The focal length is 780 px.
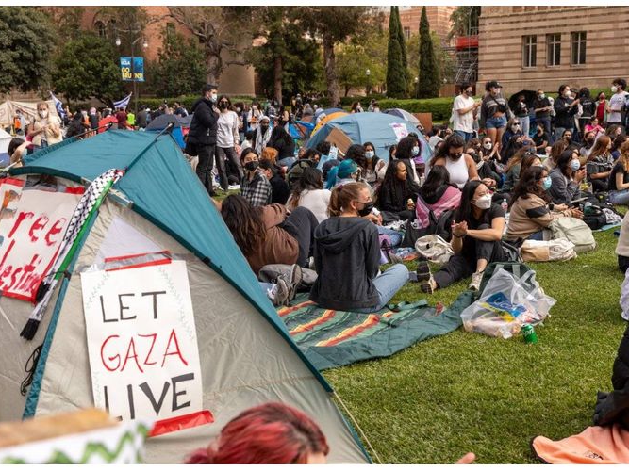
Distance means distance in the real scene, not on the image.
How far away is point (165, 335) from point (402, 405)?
1.57 m

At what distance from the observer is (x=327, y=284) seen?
6.46 m

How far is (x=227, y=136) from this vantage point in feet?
45.2

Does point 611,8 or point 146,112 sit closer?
point 146,112

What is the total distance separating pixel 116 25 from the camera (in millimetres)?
50945

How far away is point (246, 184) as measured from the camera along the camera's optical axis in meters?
9.11

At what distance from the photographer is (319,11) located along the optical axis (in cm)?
4463

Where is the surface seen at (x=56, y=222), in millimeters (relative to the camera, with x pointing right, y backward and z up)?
(-1423, -4268, 70)

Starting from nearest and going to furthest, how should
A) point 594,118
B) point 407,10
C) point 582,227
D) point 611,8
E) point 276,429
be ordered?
point 276,429, point 582,227, point 594,118, point 611,8, point 407,10

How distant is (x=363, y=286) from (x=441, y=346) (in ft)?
3.30

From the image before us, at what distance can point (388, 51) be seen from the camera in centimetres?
4788

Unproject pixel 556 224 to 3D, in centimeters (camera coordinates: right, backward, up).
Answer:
(262, -842, 12)

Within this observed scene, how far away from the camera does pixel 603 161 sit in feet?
39.1

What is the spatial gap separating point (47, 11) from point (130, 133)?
5195cm

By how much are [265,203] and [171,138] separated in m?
4.18

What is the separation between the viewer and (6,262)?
14.1 ft

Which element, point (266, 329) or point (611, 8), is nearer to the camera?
point (266, 329)

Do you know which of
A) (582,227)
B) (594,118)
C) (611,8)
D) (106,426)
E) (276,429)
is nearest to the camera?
(106,426)

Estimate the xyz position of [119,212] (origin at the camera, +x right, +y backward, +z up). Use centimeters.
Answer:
(-101, -401, 12)

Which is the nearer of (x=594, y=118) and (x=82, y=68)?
(x=594, y=118)

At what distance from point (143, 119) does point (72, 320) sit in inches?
908

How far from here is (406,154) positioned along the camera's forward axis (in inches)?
396

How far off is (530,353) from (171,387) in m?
2.66
